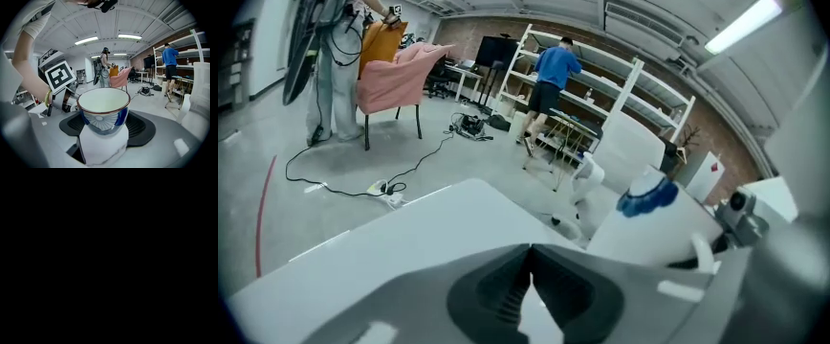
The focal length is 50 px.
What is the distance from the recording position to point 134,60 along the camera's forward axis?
4571mm

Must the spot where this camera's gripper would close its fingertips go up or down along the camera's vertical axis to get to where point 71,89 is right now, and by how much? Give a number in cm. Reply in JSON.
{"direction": "up", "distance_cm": 4.3}

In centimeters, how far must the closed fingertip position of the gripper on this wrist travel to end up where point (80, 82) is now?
469.7

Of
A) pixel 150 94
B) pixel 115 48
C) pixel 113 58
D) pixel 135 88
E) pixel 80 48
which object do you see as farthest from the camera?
pixel 113 58

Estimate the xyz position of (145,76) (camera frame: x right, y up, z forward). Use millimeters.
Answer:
(3094, 685, 3140)

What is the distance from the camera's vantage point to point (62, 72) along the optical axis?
0.10 m

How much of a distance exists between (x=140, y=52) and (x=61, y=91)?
5.39m

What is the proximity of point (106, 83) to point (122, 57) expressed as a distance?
4.98m

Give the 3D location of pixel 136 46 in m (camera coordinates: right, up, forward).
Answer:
(2.619, 3.174, 3.022)

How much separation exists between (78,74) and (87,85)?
1653 mm

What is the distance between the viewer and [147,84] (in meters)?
2.45

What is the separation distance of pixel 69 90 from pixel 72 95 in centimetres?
1.9

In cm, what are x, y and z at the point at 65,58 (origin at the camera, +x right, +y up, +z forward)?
(-379.7, 262.1, 379.3)

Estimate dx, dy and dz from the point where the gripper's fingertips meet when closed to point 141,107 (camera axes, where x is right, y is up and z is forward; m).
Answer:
(0.766, -0.396, 0.726)

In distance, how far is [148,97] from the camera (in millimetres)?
1127

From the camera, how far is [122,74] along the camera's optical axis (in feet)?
4.28

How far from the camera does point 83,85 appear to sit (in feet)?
11.27

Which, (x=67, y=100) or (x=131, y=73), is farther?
(x=131, y=73)

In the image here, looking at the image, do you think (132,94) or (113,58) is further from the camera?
(113,58)

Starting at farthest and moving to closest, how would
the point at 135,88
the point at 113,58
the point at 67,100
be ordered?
the point at 113,58 > the point at 135,88 > the point at 67,100

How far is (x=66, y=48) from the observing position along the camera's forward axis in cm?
253.0

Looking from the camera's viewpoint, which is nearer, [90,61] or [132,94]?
[132,94]

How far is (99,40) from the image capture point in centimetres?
237.7

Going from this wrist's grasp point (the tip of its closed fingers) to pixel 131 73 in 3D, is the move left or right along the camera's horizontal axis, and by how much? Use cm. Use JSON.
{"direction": "right", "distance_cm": 202.8}

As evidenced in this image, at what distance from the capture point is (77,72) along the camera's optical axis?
4.12 m

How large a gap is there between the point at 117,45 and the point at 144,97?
12.901 feet

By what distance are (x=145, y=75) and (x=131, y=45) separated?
8.541ft
